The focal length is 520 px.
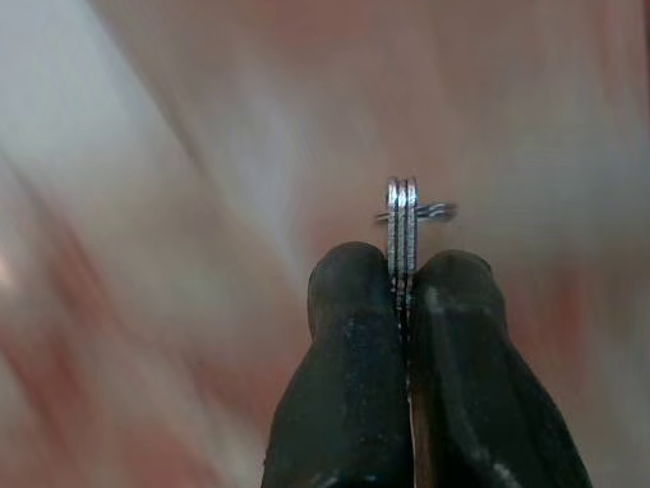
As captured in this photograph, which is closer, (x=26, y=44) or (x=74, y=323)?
(x=26, y=44)

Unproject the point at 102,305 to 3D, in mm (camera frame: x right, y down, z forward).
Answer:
(-56, 16, 134)

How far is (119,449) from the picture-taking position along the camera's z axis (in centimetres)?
15.4

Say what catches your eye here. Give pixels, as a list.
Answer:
- metal key ring (402, 215)

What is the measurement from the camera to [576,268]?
135 mm

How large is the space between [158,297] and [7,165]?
0.145 feet

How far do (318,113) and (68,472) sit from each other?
0.429 ft

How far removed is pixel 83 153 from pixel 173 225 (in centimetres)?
2.4

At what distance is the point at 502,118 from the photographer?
0.117 meters

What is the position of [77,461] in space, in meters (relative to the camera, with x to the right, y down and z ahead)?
(-0.074, 0.065, 0.156)

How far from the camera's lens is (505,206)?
126 millimetres

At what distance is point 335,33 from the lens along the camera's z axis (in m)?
0.109

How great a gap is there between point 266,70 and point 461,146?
0.047 m

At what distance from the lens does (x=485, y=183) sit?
12.3 cm

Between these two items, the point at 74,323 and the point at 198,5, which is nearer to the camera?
the point at 198,5

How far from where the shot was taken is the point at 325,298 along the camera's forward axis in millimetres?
85

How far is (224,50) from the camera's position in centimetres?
10.9

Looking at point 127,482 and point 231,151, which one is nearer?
point 231,151
